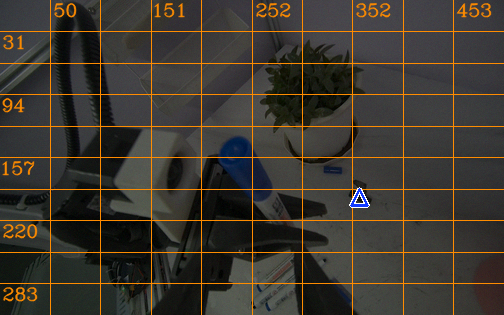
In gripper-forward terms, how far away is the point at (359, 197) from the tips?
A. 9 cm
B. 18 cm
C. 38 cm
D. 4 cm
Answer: B
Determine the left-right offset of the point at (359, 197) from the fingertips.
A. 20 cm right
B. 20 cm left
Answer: A
